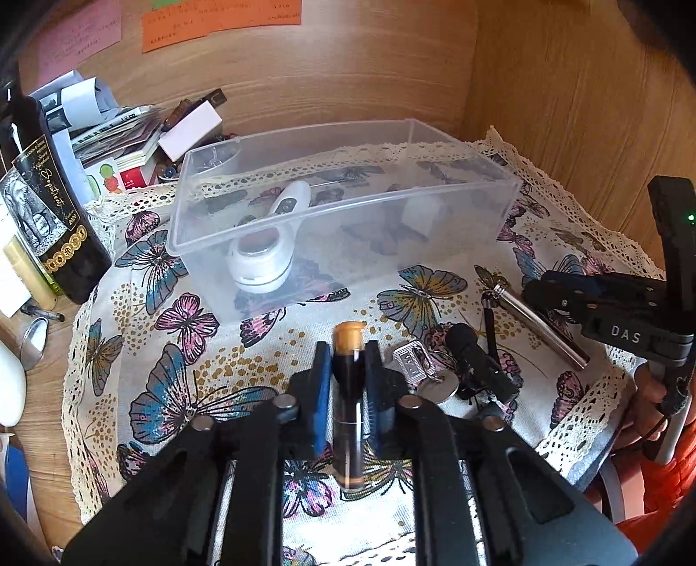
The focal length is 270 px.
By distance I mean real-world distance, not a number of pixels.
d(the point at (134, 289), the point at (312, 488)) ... 19.9 cm
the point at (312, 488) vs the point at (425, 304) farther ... the point at (425, 304)
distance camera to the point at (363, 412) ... 10.4 cm
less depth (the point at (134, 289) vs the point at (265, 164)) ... the point at (134, 289)
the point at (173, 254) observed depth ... 10.7 cm
